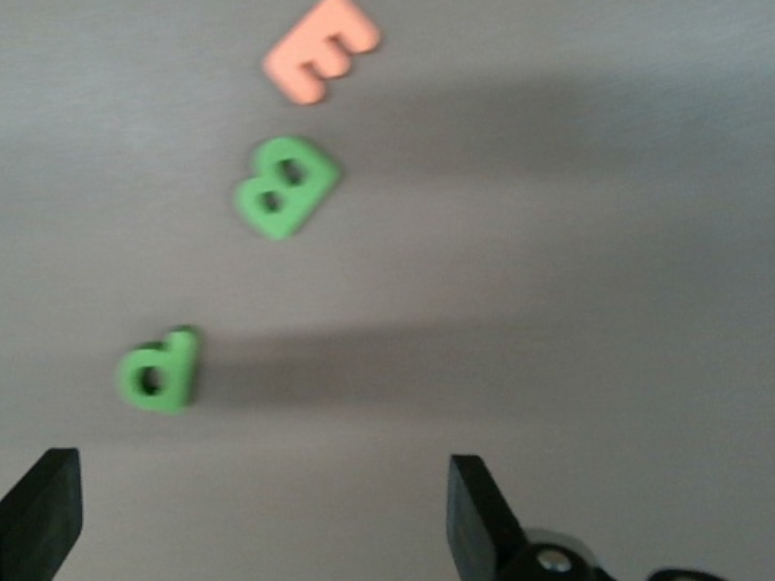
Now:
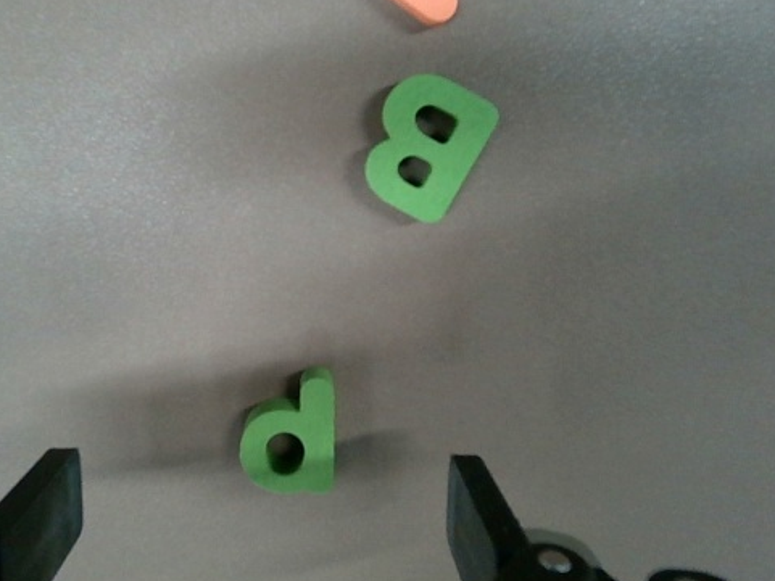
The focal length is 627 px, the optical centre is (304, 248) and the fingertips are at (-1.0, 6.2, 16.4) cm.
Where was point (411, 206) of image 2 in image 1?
[264, 226]
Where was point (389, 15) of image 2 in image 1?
[270, 93]
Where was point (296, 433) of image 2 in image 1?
[162, 368]
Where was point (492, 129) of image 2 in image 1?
[330, 184]
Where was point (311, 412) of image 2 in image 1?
[177, 355]
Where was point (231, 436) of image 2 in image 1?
[114, 362]
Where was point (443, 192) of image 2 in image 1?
[288, 220]
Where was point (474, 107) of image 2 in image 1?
[322, 165]
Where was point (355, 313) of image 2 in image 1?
[218, 291]
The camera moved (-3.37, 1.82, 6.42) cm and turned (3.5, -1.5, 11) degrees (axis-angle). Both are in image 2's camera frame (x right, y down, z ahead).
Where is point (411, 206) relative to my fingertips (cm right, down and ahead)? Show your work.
In image 1: (264, 226)
Lens distortion: small
Without the rotation = (264, 226) rotated by (-3.5, 1.5, -11) degrees = (281, 271)
Shift in x = 281 - 411 = -130 px
Pixels from centre = 281 - 304 = -23 px
Depth = (focal length · move right - pixels from centre · move ahead) / shift = (627 · (-3.37) - (-23) · 6.42) / (-130) = (-2112.99 - (-147.66)) / (-130) = -1965.33 / (-130) = 15.1 cm
Right of the camera = (x - centre x) · depth / focal length = (411 - 304) · 15.1 / 627 = 2.6 cm
Down from the camera = (y - centre y) · depth / focal length = (206 - 248) · 15.1 / 627 = -1.0 cm
From the fingertips = (right, down, depth) - fingertips = (2.6, -1.0, 15.1) - (-1.0, 6.2, 16.4) = (3.6, -7.2, -1.3) cm
Would closing now pinch that exact spot? no
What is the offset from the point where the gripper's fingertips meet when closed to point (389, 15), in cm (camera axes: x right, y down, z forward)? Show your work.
In image 1: (270, 93)
Lens distortion: small
Without the rotation = (270, 93) rotated by (-3.5, 1.5, -11) degrees = (262, 141)
Shift in x = 262 - 389 = -127 px
Pixels from centre = 262 - 304 = -42 px
Depth = (focal length · move right - pixels from centre · move ahead) / shift = (627 · (-3.37) - (-42) · 6.42) / (-127) = (-2112.99 - (-269.64)) / (-127) = -1843.35 / (-127) = 14.5 cm
Right of the camera = (x - centre x) · depth / focal length = (389 - 304) · 14.5 / 627 = 2.0 cm
Down from the camera = (y - centre y) · depth / focal length = (15 - 248) · 14.5 / 627 = -5.4 cm
From the fingertips = (right, down, depth) - fingertips = (2.0, -5.4, 14.5) - (-1.0, 6.2, 16.4) = (3.0, -11.6, -1.9) cm
Would closing now pinch that exact spot? no
